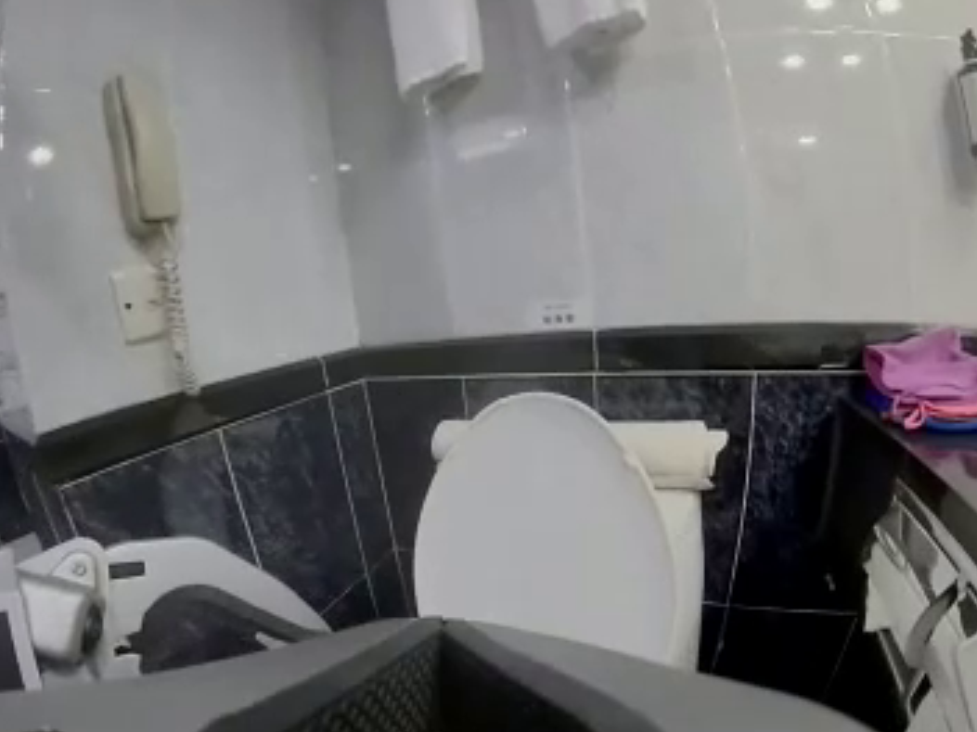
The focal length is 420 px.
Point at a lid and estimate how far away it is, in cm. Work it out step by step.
Position in the image: (538, 527)
Edge pixels: (430, 493), (665, 539)
Size in pixels = √((665 - 430)² + (539 - 493)²) = 239 px
Actual size ≈ 29.3 cm
Depth = focal length × actual size / size in pixels = 420 × 29.3 / 239 = 51.5 cm
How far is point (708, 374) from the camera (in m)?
0.535
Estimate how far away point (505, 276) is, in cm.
64.3
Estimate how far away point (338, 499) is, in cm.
78.7
